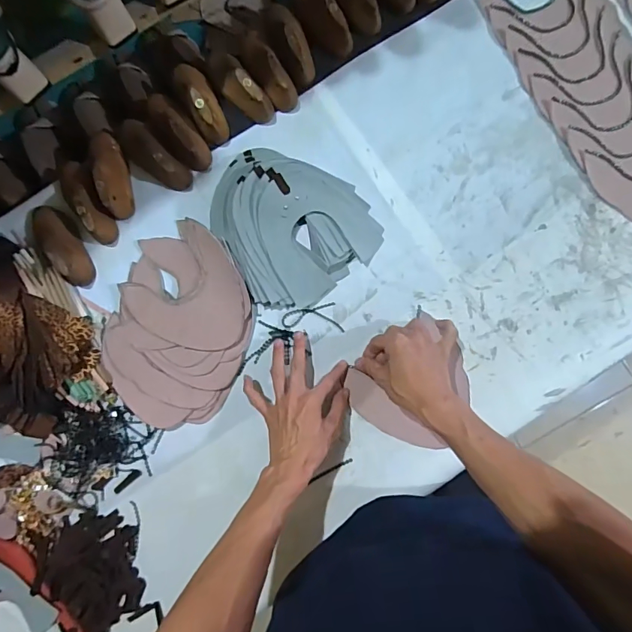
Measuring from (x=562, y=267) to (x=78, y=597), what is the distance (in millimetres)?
790

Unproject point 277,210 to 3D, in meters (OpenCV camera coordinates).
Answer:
(-0.052, -0.141, 0.575)

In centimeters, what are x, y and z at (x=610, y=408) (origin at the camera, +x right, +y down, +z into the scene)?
(90.4, 28.4, 131.8)

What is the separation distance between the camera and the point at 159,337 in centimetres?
61.9

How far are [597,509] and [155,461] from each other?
0.526 meters

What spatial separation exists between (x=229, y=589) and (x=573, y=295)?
555 millimetres

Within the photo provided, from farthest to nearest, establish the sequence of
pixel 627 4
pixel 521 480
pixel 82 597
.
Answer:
1. pixel 627 4
2. pixel 82 597
3. pixel 521 480

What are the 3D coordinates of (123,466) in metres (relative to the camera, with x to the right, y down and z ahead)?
(-0.272, 0.212, 0.607)

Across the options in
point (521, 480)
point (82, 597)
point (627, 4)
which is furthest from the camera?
point (627, 4)

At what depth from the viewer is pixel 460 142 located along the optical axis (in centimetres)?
63.5

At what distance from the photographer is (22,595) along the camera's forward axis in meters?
0.588

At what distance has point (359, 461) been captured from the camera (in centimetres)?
58.4

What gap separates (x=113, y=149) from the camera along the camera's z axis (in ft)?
2.113

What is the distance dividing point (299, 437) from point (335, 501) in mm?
130

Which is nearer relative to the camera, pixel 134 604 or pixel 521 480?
pixel 521 480

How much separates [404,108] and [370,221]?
19.1 cm

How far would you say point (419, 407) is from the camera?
469mm

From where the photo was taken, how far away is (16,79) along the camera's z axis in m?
0.521

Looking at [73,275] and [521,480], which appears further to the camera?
[73,275]

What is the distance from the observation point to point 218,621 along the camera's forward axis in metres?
0.338

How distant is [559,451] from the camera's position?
1.301 metres

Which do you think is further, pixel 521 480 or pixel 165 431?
pixel 165 431

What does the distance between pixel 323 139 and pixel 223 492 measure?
52.9cm
